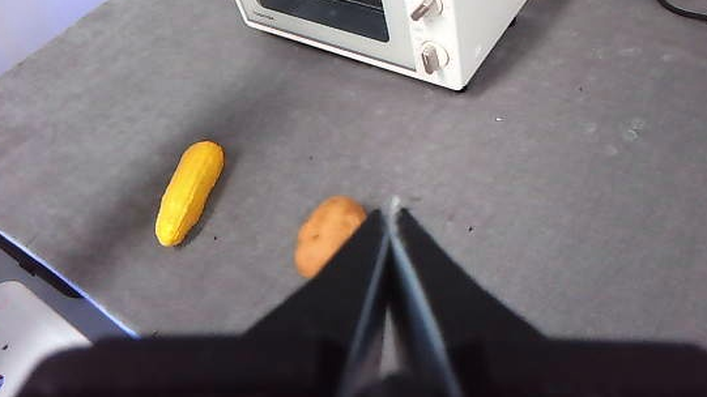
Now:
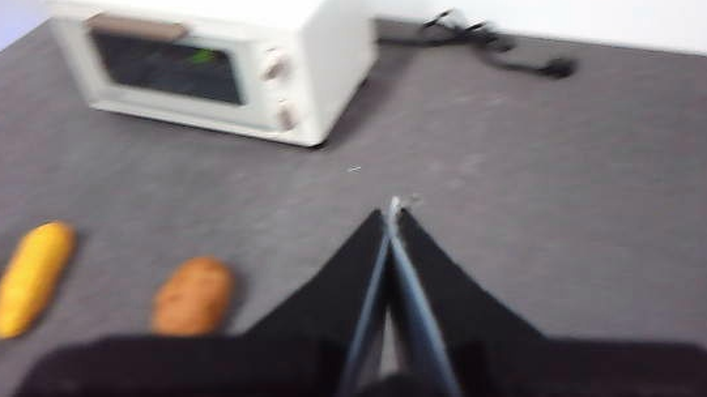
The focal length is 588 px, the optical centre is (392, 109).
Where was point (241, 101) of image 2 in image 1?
[385, 37]
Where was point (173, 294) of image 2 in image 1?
[312, 232]
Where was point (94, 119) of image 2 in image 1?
[248, 37]
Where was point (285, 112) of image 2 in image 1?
[429, 54]
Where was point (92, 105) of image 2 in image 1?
[246, 22]
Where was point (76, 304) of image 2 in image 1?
[226, 222]
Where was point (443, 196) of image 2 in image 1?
[596, 163]
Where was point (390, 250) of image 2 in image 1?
on the gripper
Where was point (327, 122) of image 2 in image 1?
[473, 65]
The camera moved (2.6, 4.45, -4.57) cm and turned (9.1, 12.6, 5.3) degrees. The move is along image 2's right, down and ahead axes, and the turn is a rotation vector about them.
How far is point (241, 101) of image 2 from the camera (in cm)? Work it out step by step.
In image 1: (385, 37)
Lens distortion: small
Corrected for the turn = (385, 37) rotated by (-9.1, -12.6, -5.3) degrees = (251, 137)
Disparity in y = 137 - 101 = 36 px
Pixels from centre = 137 - 109 = 28 px
Depth = (focal length · move down - pixels from centre · move ahead) / disparity = (588 · 4.45 - 28 · (-4.57)) / 36 = (2616.6 - (-127.96)) / 36 = 2744.56 / 36 = 76.2 cm
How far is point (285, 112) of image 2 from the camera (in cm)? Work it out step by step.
In image 1: (429, 54)
Lens distortion: small
Corrected for the turn = (429, 54) rotated by (-9.1, -12.6, -5.3) degrees = (298, 151)
Disparity in y = 151 - 112 = 39 px
Pixels from centre = 151 - 109 = 42 px
Depth = (focal length · move down - pixels from centre · move ahead) / disparity = (588 · 4.45 - 42 · (-4.57)) / 39 = (2616.6 - (-191.94)) / 39 = 2808.54 / 39 = 72.0 cm
